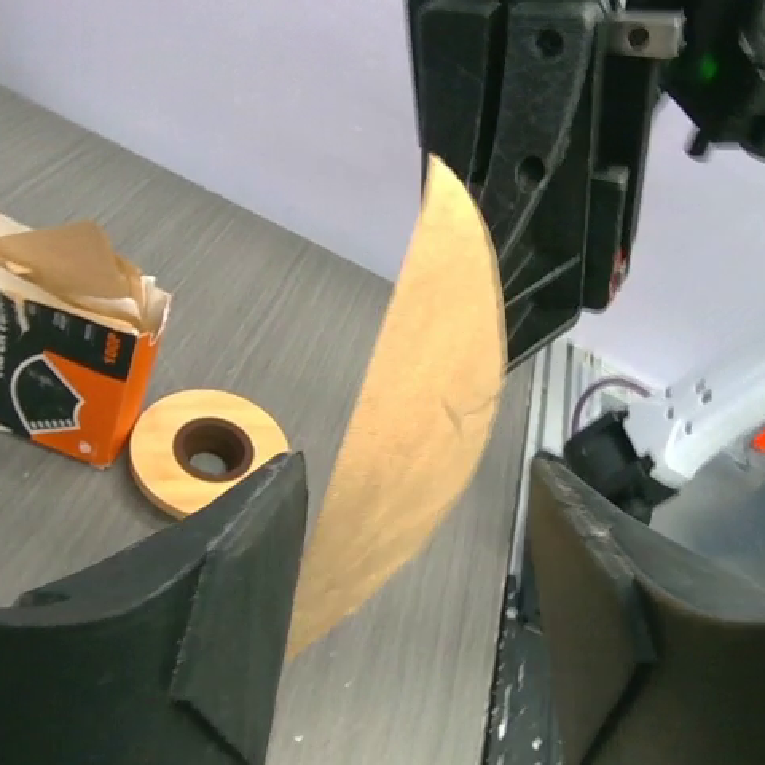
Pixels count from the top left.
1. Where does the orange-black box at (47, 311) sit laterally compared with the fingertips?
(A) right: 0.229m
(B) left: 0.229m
B
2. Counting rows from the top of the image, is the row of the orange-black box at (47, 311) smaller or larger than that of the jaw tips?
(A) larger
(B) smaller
B
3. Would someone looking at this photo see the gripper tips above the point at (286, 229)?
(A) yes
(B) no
B
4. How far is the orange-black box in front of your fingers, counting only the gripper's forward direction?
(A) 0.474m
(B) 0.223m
B
